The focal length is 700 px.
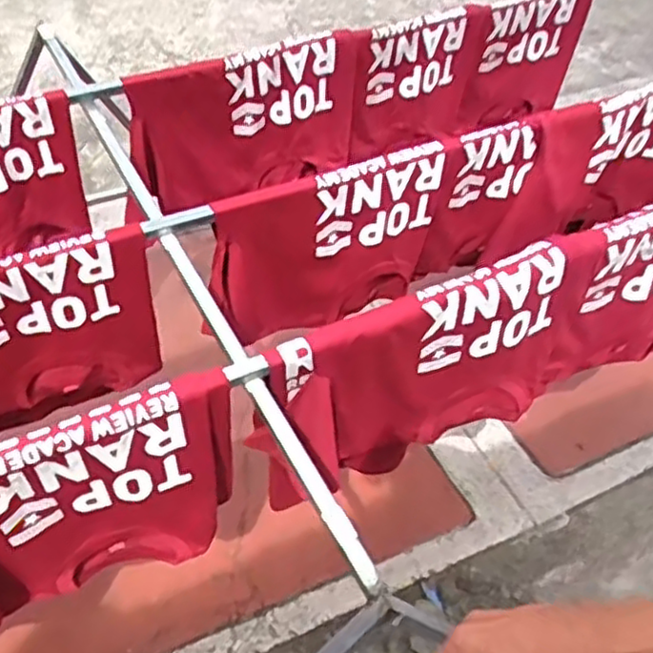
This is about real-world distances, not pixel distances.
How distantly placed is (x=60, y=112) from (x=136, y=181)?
0.240 meters

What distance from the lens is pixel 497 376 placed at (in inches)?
44.49

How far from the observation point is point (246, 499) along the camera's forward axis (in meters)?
1.508

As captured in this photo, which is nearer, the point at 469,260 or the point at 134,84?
the point at 134,84

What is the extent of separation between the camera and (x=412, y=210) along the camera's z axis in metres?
1.262

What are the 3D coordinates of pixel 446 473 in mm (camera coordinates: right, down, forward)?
(281, 344, 1656)

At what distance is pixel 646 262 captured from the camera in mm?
1162

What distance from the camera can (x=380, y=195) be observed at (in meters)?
1.176

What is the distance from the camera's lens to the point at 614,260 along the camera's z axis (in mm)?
1123

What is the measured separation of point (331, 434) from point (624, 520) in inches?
38.94

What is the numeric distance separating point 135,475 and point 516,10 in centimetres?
132.3

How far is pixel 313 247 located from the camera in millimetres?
1199

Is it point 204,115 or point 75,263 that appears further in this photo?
point 204,115

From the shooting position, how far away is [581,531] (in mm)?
1629

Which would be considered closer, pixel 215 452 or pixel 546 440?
pixel 215 452

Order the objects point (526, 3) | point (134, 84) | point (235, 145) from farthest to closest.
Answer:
point (526, 3), point (235, 145), point (134, 84)

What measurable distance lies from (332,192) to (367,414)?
0.355 metres

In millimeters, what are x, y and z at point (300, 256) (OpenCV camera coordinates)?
(-45, -120, 1203)

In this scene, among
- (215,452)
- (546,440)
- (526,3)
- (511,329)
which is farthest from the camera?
(546,440)

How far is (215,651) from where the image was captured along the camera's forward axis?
1306 mm

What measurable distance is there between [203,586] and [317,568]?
0.232 m

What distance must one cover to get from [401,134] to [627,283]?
69.2 cm

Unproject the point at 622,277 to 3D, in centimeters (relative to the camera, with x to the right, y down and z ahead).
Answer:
(48.4, -8.0, 116.8)
